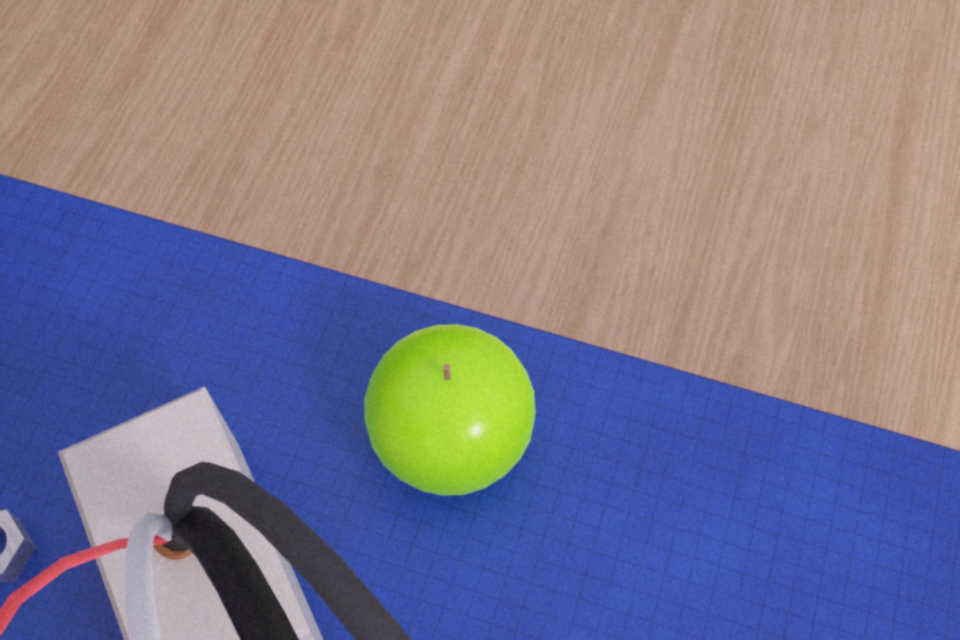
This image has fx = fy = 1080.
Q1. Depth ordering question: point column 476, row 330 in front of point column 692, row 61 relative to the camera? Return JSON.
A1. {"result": true}

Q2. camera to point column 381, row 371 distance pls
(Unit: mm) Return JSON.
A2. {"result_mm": 417}

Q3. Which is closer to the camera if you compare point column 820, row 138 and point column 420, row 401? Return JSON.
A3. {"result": "point column 420, row 401"}

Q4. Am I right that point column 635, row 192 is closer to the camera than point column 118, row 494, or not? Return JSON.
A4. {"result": false}

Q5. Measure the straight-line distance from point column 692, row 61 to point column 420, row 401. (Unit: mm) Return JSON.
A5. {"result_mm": 1176}

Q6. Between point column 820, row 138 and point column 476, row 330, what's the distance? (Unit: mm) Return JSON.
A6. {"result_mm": 1108}

